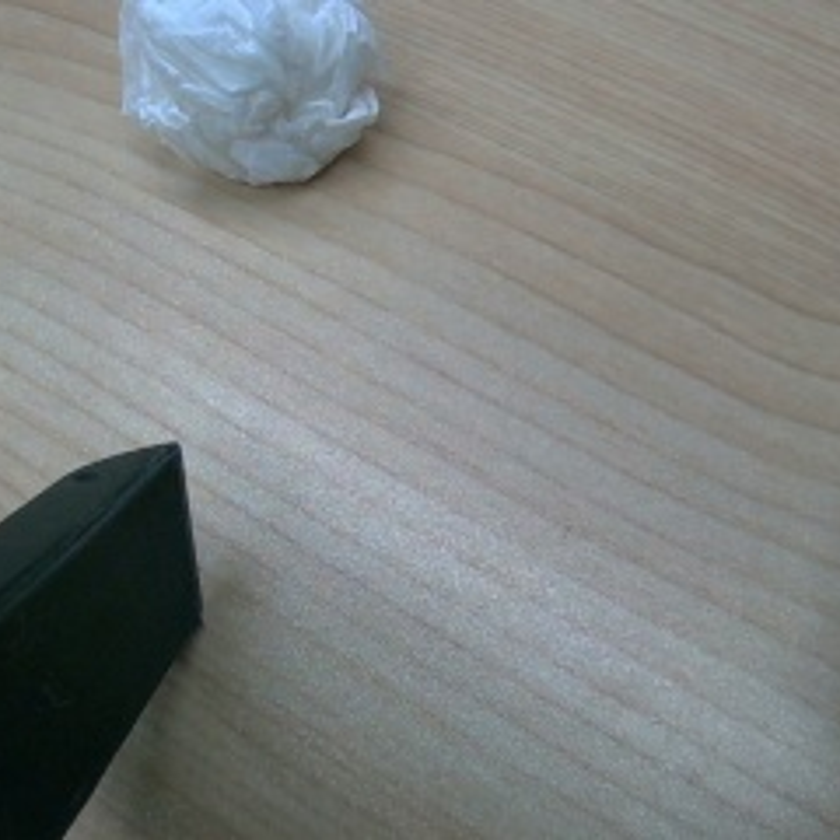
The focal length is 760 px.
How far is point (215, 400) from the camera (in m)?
0.111
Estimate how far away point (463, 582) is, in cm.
9.9
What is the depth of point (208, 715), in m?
0.092
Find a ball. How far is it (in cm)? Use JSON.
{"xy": [250, 85], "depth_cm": 10.9}
